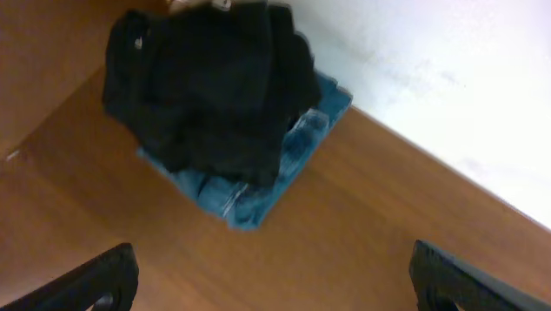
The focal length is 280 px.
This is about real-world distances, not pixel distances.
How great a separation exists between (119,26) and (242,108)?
0.184m

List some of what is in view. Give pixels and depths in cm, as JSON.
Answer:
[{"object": "blue jeans", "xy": [292, 161], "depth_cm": 44.3}, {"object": "blackish T-shirt", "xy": [210, 86], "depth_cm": 28.1}, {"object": "white wall", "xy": [449, 78], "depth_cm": 36.9}]

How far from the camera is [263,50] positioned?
12.10 inches

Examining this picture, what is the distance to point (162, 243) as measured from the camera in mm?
442

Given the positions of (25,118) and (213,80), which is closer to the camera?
(213,80)

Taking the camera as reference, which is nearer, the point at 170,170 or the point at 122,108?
the point at 122,108

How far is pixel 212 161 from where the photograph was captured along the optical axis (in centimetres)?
33.5

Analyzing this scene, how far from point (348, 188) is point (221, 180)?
0.731 ft

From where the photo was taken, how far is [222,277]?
433 millimetres

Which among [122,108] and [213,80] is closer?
[213,80]

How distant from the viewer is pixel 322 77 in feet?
1.659

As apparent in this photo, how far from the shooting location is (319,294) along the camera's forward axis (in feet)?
1.427

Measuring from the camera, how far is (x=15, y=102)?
17.04 inches

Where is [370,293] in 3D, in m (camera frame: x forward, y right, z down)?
(0.441, 0.150, 0.217)

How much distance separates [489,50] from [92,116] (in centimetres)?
59.7

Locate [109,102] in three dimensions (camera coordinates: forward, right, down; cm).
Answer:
(33.9, -20.1, -6.4)

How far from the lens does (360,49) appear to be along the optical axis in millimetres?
417

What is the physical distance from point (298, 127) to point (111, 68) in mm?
257
